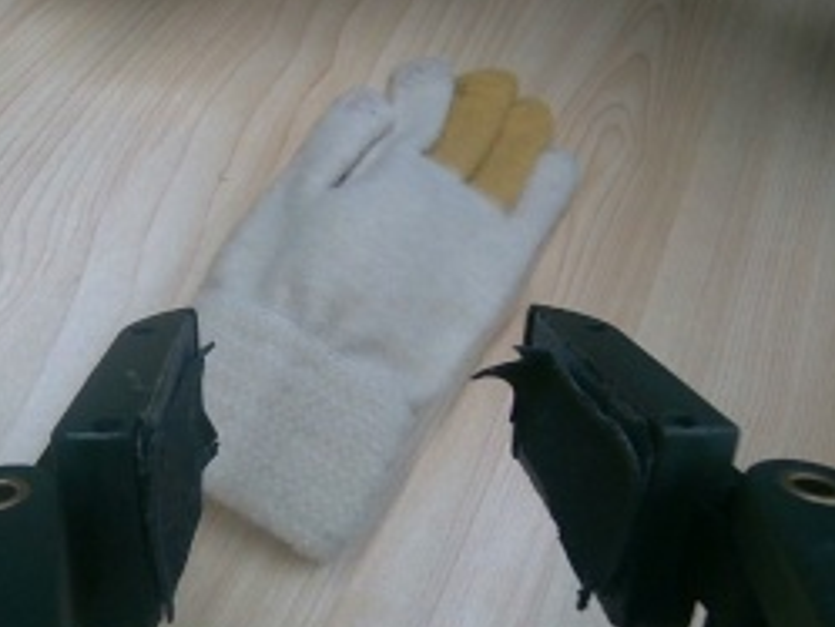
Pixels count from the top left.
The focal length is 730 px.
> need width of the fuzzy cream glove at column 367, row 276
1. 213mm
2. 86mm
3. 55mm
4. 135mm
2.
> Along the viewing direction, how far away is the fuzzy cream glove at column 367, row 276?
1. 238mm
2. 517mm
1.
